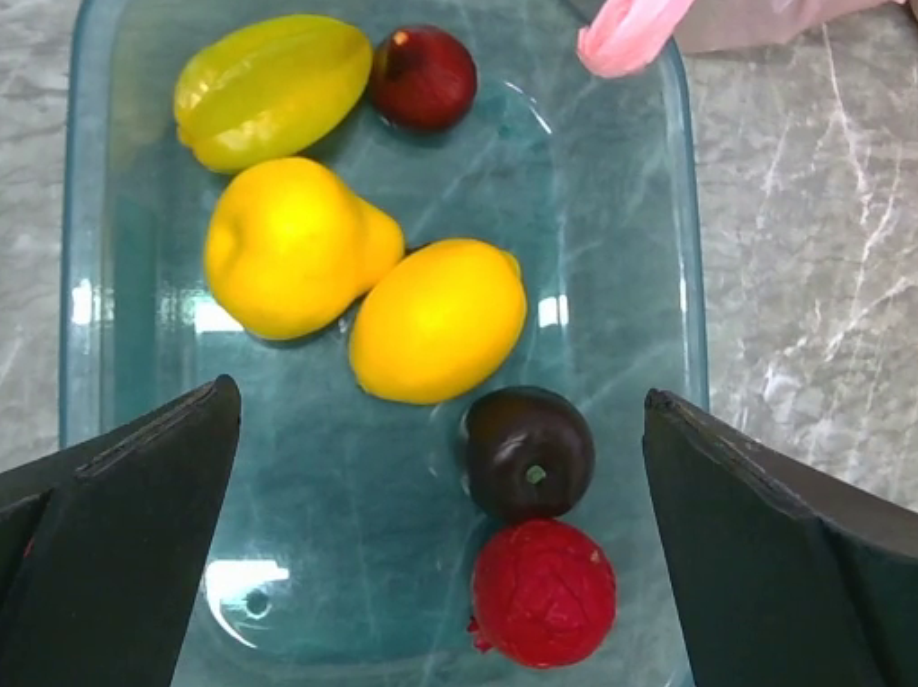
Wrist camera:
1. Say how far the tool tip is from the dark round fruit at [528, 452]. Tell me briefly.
0.165 meters away.
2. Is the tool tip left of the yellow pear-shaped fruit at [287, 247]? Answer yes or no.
No
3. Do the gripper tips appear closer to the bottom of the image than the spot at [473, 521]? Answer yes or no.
No.
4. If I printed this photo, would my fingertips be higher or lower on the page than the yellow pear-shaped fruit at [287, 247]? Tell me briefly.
The fingertips are lower in the photo.
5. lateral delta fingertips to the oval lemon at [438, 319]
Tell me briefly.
Estimate: 0.008 meters to the left.
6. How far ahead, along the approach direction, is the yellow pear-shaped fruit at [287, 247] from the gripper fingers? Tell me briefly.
0.116 meters.
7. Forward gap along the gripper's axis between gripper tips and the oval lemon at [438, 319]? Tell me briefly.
Roughly 0.107 meters ahead of the tips.
